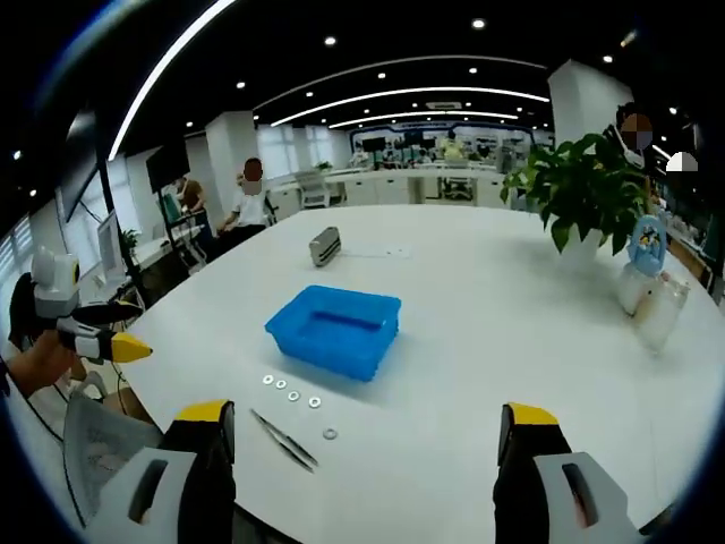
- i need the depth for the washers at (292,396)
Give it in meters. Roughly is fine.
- 0.30 m
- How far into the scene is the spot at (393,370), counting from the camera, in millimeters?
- 321 mm
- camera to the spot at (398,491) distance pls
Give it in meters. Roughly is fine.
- 0.17 m
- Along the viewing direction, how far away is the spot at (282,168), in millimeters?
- 4793 mm
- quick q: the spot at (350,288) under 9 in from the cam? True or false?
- false
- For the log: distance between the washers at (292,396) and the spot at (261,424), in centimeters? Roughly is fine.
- 6 cm
